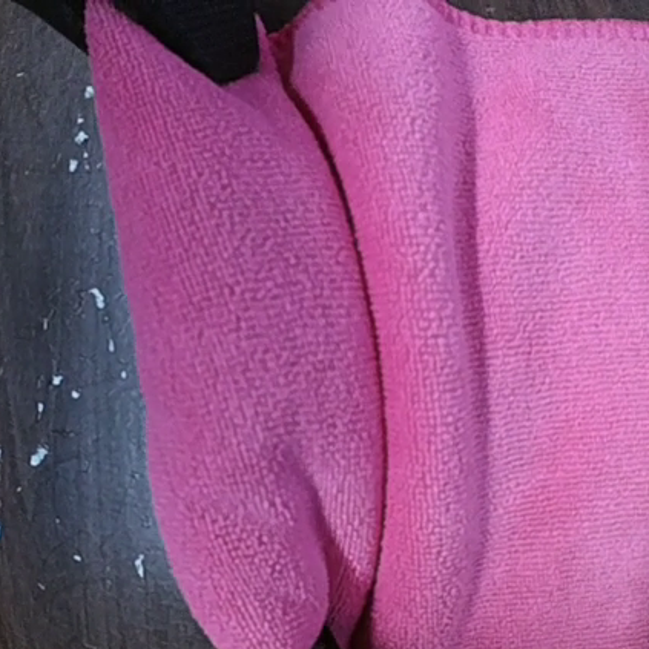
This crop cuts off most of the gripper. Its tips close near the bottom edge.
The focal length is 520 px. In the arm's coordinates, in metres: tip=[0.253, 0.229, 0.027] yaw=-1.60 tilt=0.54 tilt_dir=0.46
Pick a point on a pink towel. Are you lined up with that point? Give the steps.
Pink towel: pixel (438, 256)
Going straight down, the gripper lands at: (278, 643)
Offset right in the picture ≈ 0.031 m
Offset up in the picture ≈ 0.072 m
Picture right, in the arm's axes = (cos(yaw), sin(yaw)) = (cos(-1.60), sin(-1.60)) = (-0.029, -1.000)
Picture up, in the arm's axes = (-sin(yaw), cos(yaw)) = (1.000, -0.029)
Move = offset right × picture right + offset up × picture up = 0.031 × (-0.029, -1.000) + 0.072 × (1.000, -0.029) = (0.071, -0.033) m
Target = tip + move = (0.253, 0.229) + (0.071, -0.033) = (0.324, 0.196) m
Length of the move = √(0.071² + (-0.033)²) = 0.078 m
Lined up (within 0.02 m)? 0.078 ≥ 0.02, so no
